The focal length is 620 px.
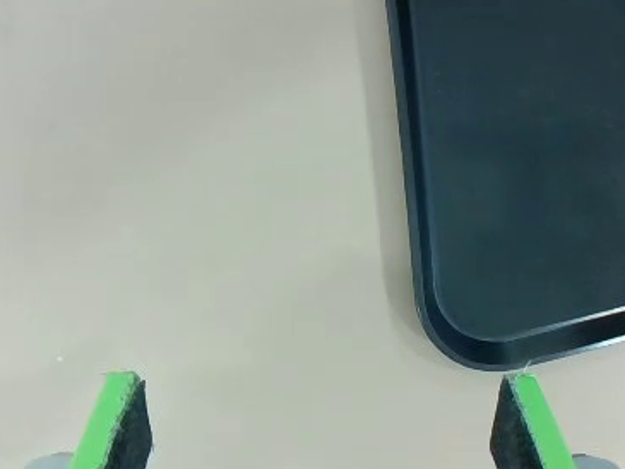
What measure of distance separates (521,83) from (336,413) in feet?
0.707

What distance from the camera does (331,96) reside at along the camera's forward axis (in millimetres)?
303

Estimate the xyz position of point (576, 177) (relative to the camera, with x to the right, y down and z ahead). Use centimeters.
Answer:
(14.9, -3.3, 32.9)

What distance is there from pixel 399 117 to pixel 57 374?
0.236 metres

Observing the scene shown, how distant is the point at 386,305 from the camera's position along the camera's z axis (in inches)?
13.40

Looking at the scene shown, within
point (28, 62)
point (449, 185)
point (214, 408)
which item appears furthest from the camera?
point (214, 408)

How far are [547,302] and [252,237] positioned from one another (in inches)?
7.00

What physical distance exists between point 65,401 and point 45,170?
136 millimetres

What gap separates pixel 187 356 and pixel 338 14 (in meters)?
0.199

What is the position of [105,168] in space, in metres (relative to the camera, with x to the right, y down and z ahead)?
(-0.104, -0.033, 0.299)

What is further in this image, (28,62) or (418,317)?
(418,317)

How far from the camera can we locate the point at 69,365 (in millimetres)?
327

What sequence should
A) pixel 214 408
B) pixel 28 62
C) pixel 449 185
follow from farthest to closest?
1. pixel 214 408
2. pixel 449 185
3. pixel 28 62

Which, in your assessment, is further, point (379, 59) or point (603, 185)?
point (603, 185)

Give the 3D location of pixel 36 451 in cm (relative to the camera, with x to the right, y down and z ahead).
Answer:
(-17.1, 13.3, 34.1)

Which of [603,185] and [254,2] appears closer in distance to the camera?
[254,2]

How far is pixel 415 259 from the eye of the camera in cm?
32.5

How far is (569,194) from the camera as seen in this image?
332 millimetres

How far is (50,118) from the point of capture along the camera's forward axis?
288mm

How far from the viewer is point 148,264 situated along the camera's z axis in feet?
1.039

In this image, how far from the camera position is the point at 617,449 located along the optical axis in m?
0.402

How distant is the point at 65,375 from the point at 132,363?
4.1 cm

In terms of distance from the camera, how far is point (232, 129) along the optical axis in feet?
0.990
